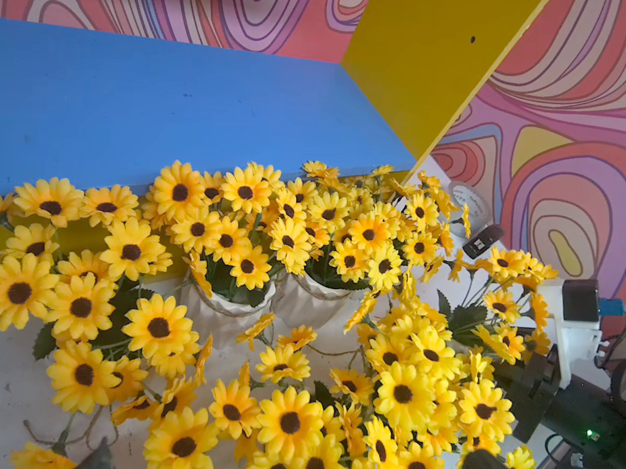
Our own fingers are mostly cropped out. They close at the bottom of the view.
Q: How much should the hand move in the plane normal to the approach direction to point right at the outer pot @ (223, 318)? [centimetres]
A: Move 5.9 centimetres to the left and 9.8 centimetres down.
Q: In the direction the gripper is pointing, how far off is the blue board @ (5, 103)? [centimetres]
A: 22.5 centimetres forward.
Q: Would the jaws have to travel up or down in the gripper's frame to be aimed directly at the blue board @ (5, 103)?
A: Go up.
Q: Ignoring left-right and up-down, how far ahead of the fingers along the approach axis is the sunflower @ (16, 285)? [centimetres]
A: Still 9.9 centimetres.
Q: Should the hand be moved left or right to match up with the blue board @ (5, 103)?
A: Should be left.
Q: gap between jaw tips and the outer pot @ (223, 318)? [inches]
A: That's about 9.4 inches.
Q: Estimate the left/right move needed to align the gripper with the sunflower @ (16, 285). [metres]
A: Around 0.142 metres to the left.
